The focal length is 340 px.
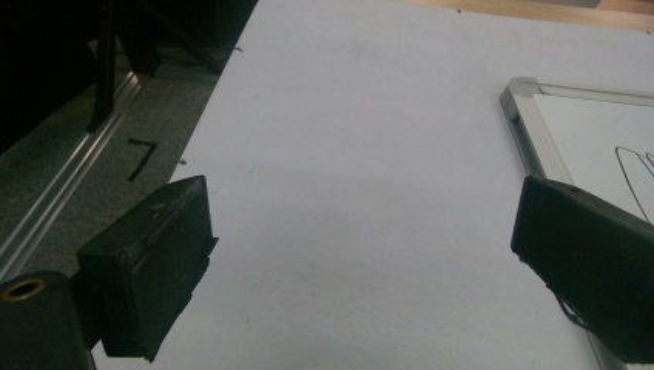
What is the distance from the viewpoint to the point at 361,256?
16.8 centimetres

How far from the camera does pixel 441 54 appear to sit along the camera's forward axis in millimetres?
289

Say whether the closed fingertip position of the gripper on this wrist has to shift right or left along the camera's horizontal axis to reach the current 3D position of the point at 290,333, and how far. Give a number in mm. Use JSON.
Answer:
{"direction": "left", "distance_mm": 25}

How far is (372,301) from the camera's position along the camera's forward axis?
0.154 meters

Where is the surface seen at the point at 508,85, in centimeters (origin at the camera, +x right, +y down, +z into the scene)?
(13.5, -7.5, 24.9)

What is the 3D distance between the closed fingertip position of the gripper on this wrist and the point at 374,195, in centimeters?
8.2

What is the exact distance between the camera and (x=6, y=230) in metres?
0.854

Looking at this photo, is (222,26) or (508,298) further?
(222,26)

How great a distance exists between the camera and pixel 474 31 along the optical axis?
12.58 inches

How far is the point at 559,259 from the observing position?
0.083 meters

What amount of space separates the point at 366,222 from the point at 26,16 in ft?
3.686

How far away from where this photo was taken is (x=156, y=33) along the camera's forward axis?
1.293 m

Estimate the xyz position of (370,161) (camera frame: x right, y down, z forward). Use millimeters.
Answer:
(27, -15, 208)

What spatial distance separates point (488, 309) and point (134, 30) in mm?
1379

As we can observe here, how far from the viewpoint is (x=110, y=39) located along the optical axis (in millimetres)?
1004

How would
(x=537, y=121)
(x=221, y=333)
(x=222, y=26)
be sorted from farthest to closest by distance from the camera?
(x=222, y=26) > (x=537, y=121) > (x=221, y=333)

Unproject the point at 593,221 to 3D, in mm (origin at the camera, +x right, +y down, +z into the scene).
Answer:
(59, 8, 74)

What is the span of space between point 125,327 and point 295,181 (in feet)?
0.448

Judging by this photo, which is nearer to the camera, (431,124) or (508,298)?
(508,298)

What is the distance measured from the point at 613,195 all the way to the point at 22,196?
123.8 cm

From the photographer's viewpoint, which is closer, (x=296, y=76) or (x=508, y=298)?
(x=508, y=298)

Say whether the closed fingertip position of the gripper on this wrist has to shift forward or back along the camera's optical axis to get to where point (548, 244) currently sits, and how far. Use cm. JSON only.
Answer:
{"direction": "back", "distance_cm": 2.5}

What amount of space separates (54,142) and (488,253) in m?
1.285

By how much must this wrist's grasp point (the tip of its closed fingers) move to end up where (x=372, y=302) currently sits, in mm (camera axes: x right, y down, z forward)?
(11, 52, 43)

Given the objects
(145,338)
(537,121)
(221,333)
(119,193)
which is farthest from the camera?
(119,193)

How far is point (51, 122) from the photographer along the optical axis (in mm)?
1088

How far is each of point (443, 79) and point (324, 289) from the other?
0.648ft
